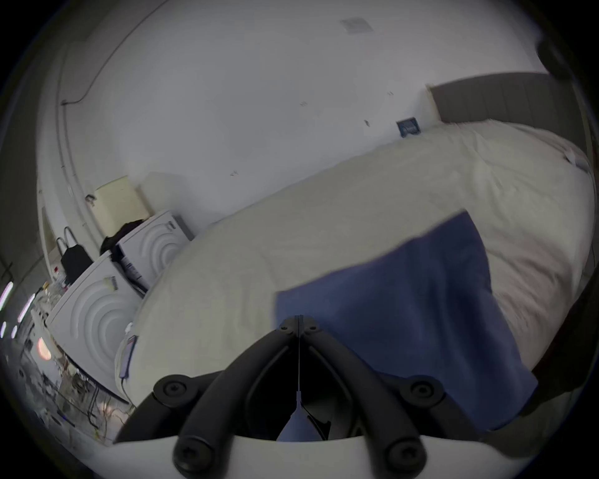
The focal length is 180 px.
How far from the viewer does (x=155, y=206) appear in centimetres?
127.0

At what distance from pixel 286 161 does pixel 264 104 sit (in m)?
0.429

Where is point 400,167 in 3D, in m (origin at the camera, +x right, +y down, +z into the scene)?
(0.318, -0.231, 0.473)

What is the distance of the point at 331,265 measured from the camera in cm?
27.4

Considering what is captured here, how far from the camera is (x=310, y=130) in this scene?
1025 mm

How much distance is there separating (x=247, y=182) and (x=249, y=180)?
0.019 m

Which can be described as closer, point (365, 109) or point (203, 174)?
point (365, 109)

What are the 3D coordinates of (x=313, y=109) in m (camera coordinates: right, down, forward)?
(0.090, -0.856, 0.954)

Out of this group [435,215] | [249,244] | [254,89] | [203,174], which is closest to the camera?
[435,215]

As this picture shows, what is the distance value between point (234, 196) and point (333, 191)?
928mm

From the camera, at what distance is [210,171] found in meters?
1.148

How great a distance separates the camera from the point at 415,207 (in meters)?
0.287

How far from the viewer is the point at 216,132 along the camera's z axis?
3.323ft

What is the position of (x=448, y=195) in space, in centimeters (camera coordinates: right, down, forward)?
(29.1, -8.7, 26.1)

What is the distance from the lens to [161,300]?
0.499 meters

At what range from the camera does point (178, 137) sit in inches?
39.42

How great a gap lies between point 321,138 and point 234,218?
76.4 cm

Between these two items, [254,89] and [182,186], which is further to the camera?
[182,186]

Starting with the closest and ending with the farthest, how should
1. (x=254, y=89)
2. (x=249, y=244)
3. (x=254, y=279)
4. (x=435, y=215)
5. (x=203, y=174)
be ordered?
(x=435, y=215) < (x=254, y=279) < (x=249, y=244) < (x=254, y=89) < (x=203, y=174)

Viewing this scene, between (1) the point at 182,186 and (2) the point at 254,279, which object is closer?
(2) the point at 254,279

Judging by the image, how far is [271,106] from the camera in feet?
3.091

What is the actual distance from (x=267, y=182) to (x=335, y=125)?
2.013 feet

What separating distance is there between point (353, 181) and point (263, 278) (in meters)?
0.422
